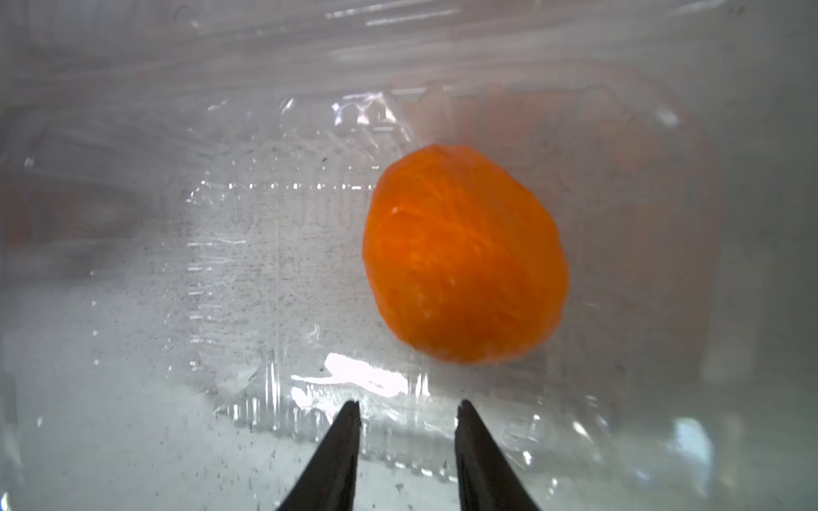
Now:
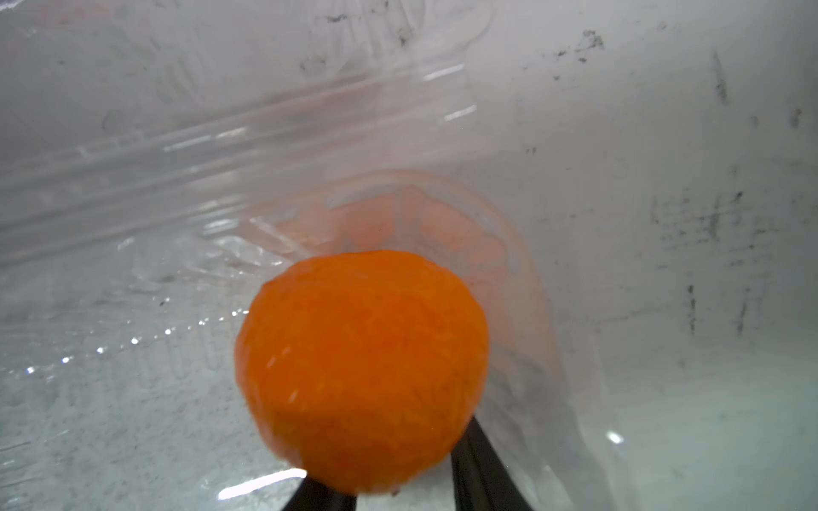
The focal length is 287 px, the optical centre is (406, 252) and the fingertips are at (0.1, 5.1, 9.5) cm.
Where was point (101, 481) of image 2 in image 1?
[277, 290]
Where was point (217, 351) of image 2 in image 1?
[358, 208]
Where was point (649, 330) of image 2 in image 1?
out of view
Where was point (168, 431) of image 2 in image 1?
[320, 264]
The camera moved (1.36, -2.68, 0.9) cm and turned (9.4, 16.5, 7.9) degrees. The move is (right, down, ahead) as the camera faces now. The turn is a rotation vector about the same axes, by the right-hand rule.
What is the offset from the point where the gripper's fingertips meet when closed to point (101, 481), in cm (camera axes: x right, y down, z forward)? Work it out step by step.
Same point in image 1: (277, 290)
Lens distortion: small, but non-square pixels can throw off triangulation
Depth by eye ≈ 10.1 cm
Right of the camera ≈ -10.7 cm
Down from the camera ≈ 7.5 cm
From the fingertips = (right, down, depth) - fingertips = (-10.7, 7.5, 10.1) - (0.1, 5.1, 9.5) = (-10.8, 2.4, 0.6) cm
Between the fingers? no
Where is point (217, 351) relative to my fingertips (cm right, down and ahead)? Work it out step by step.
Same point in image 1: (358, 208)
Lens distortion: small, but non-square pixels can throw off triangulation
Depth by eye ≈ 10.5 cm
Right of the camera ≈ -6.9 cm
Down from the camera ≈ 3.4 cm
From the fingertips = (right, down, depth) - fingertips = (-6.9, 3.4, 10.5) - (0.1, 5.1, 9.5) = (-7.0, -1.7, 1.0) cm
Between the fingers? no
